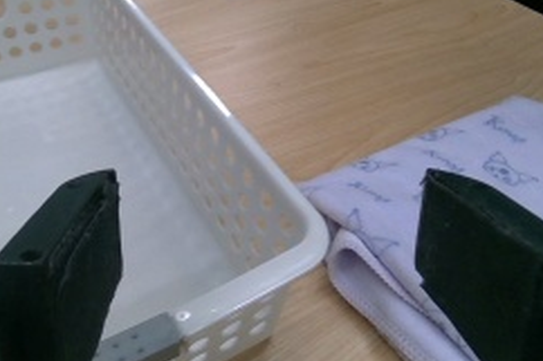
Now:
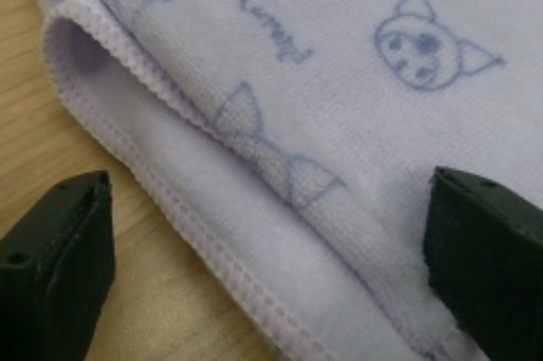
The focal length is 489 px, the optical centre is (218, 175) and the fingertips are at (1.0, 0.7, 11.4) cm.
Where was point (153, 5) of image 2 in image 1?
[392, 247]
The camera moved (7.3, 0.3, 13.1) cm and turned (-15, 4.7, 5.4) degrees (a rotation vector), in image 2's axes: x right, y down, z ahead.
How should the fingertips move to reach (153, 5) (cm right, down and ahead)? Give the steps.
In image 1: (392, 247)
Lens distortion: small
With the camera's turn undone = (392, 247) rotated by (15, -4.7, -5.4) degrees = (348, 104)
Parallax in x = 348 − 153 = 195 px
Pixels from centre = 348 − 218 = 130 px
Depth = (focal length × move right − pixels from centre × move ahead) / parallax = (489 × 7.3 − 130 × 13.1) / 195 = (3569.7 − 1703) / 195 = 1866.7 / 195 = 9.6 cm
Right of the camera = (x − centre x) × depth / focal length = (153 − 218) × 9.6 / 489 = -1.3 cm
Down from the camera = (y − centre y) × depth / focal length = (5 − 175) × 9.6 / 489 = -3.3 cm
From the fingertips = (right, down, depth) − fingertips = (-1.3, -3.3, 9.6) − (1.0, 0.7, 11.4) = (-2.3, -4.0, -1.8) cm
Between the fingers? no
